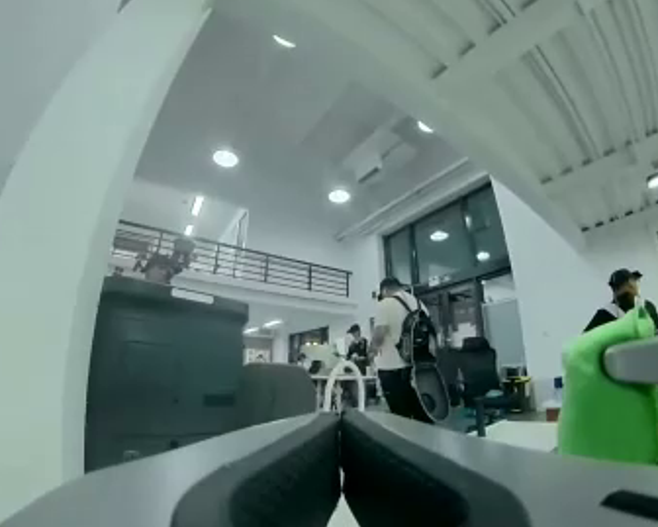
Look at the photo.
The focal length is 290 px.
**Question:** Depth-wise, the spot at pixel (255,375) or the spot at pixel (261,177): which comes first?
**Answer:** Between the spot at pixel (255,375) and the spot at pixel (261,177), the one closer to the camera is the spot at pixel (255,375).

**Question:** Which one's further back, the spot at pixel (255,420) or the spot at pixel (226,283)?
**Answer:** When the spot at pixel (255,420) and the spot at pixel (226,283) are compared by camera distance, the farther is the spot at pixel (226,283).

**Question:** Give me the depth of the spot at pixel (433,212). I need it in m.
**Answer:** From the viewpoint of this photo, the spot at pixel (433,212) is 6.41 m away.

